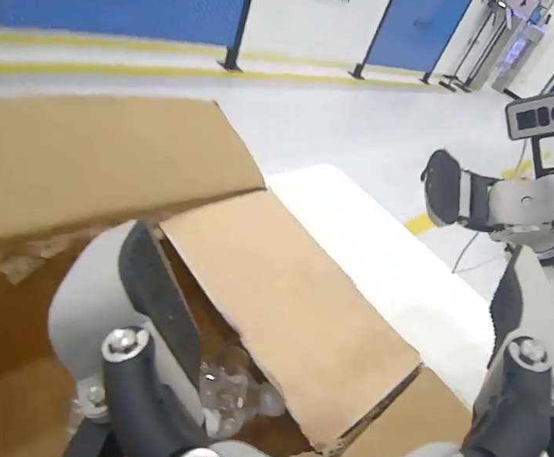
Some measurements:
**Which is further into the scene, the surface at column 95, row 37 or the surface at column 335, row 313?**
Between the surface at column 95, row 37 and the surface at column 335, row 313, the object deeper in the scene is the surface at column 95, row 37.

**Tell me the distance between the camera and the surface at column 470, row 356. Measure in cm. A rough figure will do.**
Seen from the camera, the surface at column 470, row 356 lies at a depth of 53 centimeters.

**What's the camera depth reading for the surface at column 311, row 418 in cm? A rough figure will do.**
The camera sees the surface at column 311, row 418 at a depth of 24 centimeters.

